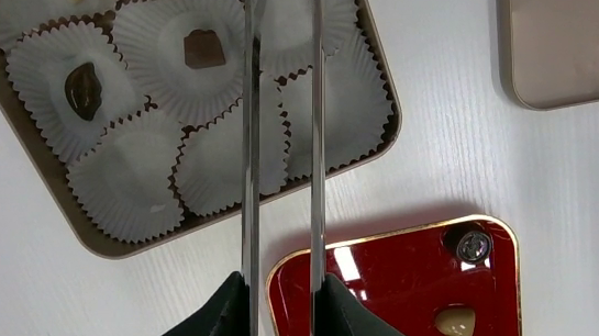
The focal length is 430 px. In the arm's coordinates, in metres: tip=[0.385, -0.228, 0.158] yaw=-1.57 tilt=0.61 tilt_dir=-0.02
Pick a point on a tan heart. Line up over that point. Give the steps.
Tan heart: at (453, 322)
Going straight down, the gripper lands at: (281, 201)
Offset right in the picture ~ 0.121 m
Offset up in the picture ~ -0.085 m
Picture right, in the arm's axes = (cos(yaw), sin(yaw)) = (cos(-1.57), sin(-1.57)) = (0.001, -1.000)
Picture up, in the arm's axes = (-sin(yaw), cos(yaw)) = (1.000, 0.001)
Move = offset right * picture right + offset up * picture up = 0.121 * (0.001, -1.000) + (-0.085) * (1.000, 0.001) = (-0.085, -0.121) m
Goal = tip + move = (0.385, -0.228) + (-0.085, -0.121) = (0.300, -0.349) m
Distance to move = sqrt((-0.085)**2 + (-0.121)**2) = 0.148 m
Already lined up (within 0.02 m)? 0.148 >= 0.02, so no
